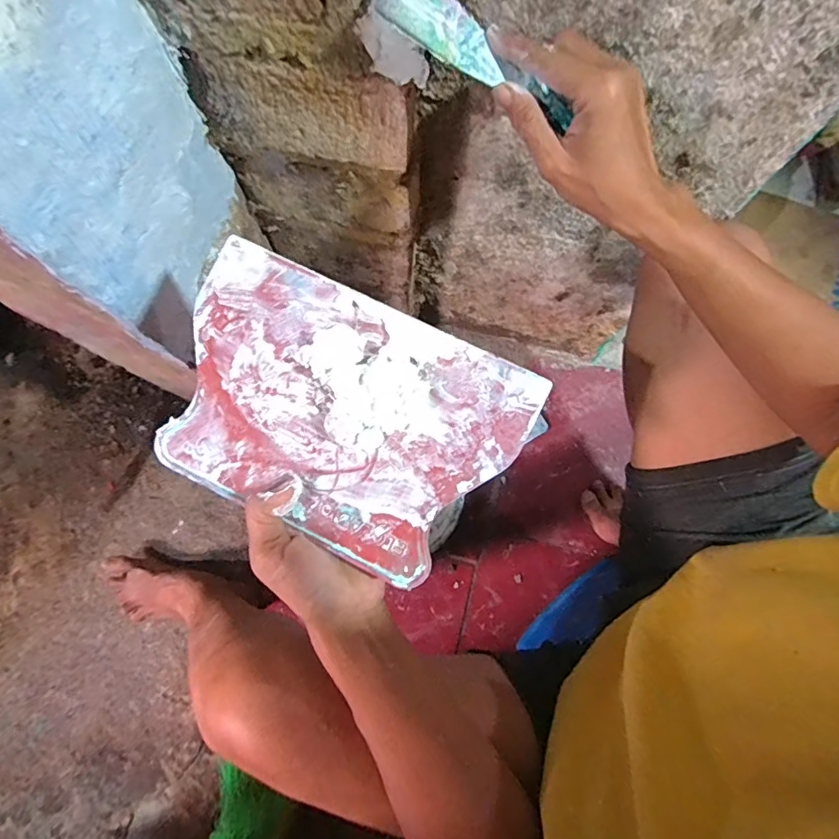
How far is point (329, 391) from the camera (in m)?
0.278
